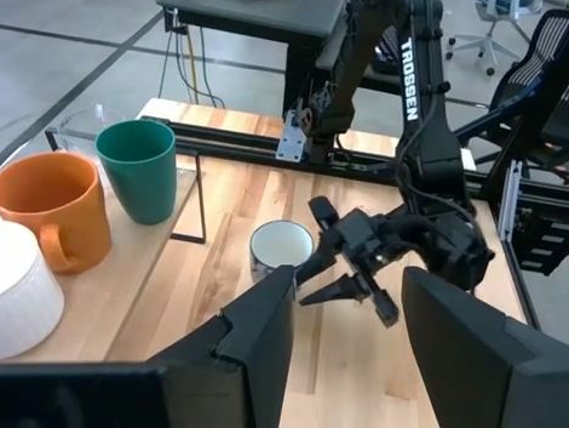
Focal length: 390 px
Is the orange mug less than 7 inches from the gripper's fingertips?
Nope
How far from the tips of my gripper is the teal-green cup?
16.3 inches
